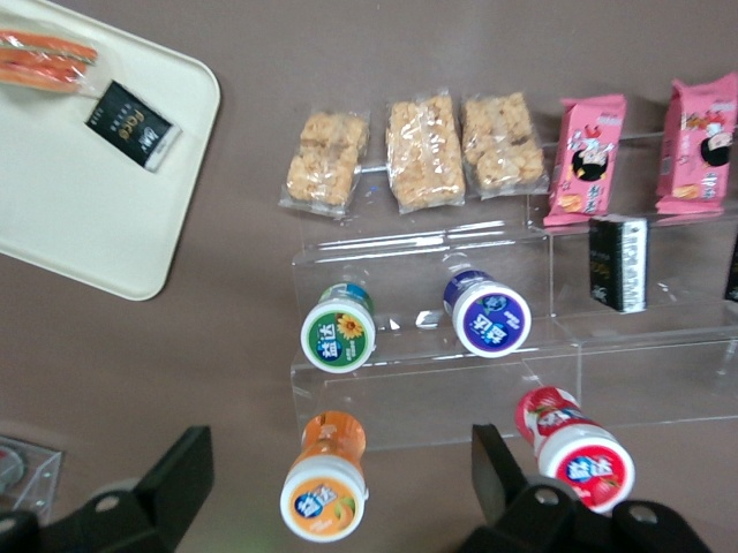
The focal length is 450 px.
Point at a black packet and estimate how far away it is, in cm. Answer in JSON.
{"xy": [136, 129], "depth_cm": 43.8}
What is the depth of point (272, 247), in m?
0.49
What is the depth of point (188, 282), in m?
0.49
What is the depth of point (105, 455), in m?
0.53
